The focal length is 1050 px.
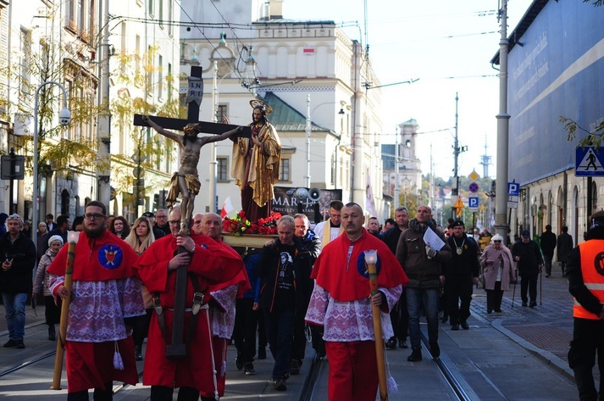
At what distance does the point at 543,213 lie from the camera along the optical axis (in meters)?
49.9

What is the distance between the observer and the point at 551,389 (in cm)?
1129

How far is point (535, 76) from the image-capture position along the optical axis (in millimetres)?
49556

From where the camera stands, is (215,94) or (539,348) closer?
(539,348)

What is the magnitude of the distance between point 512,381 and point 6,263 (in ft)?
22.9

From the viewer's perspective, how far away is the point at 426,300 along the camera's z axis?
44.3 feet

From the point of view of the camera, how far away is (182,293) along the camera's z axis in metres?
7.95

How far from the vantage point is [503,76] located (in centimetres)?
2842

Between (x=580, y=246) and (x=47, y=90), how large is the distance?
68.5 feet

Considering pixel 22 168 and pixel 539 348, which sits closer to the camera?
pixel 539 348

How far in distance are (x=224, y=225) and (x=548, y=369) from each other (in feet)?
18.3

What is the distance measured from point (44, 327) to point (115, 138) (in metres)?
27.6

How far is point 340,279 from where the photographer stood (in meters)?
8.42

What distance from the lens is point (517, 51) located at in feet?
190

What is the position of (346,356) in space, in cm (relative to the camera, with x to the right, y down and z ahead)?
(36, 123, 829)

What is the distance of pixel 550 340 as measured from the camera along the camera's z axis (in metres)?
15.7

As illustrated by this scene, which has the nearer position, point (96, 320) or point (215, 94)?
point (96, 320)

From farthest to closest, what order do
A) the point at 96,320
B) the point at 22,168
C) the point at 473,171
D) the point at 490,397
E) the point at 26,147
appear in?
the point at 473,171 → the point at 26,147 → the point at 22,168 → the point at 490,397 → the point at 96,320

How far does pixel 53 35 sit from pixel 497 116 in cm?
1419

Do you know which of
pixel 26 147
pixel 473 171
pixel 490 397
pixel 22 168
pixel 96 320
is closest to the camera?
pixel 96 320

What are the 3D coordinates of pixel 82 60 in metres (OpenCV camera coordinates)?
(-7.40, -4.71, 35.27)

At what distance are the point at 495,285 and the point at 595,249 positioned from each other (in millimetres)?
12033

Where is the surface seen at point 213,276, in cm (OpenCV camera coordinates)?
(-70, 60, 826)
